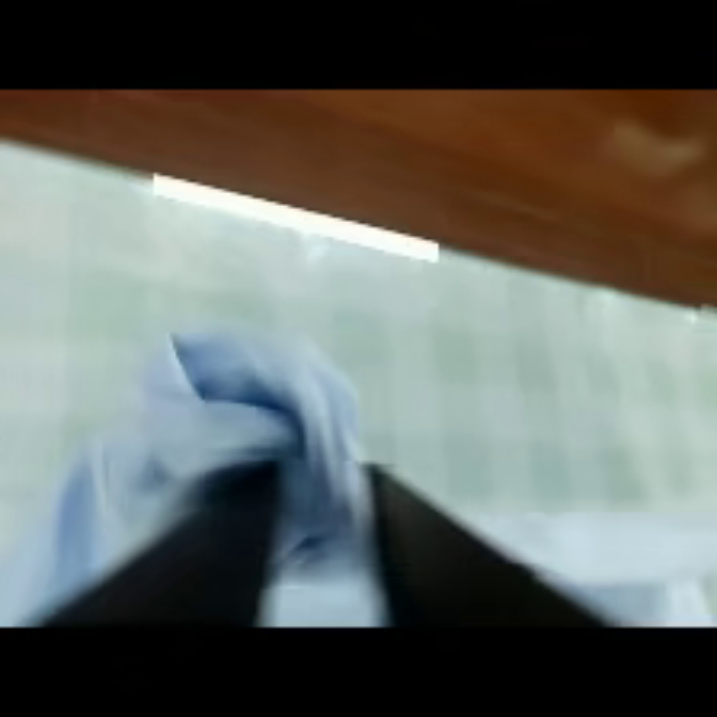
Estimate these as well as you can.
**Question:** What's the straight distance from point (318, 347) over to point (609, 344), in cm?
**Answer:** ~27.6 cm.

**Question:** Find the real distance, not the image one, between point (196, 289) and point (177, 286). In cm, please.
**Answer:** ~1.1 cm.

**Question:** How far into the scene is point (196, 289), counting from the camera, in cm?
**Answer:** ~40.3 cm.

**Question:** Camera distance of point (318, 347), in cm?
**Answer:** ~43.7 cm.

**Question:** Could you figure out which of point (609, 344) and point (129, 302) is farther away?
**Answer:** Point (609, 344).

